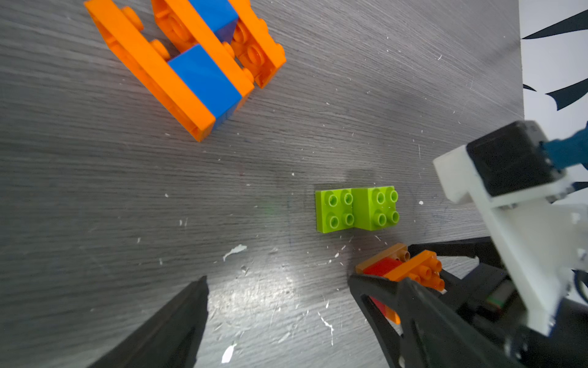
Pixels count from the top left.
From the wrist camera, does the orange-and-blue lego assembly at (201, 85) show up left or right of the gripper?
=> left
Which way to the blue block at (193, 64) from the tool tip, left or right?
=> left
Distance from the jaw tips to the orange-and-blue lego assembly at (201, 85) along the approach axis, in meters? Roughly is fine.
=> 0.05 meters
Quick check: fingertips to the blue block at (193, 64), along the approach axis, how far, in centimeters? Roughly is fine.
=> 5 centimeters
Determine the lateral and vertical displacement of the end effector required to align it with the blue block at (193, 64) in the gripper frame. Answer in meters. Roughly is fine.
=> 0.05 meters to the left / 0.09 meters up
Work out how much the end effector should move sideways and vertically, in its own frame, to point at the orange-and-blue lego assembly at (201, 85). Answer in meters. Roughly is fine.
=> 0.05 meters to the left / 0.08 meters up
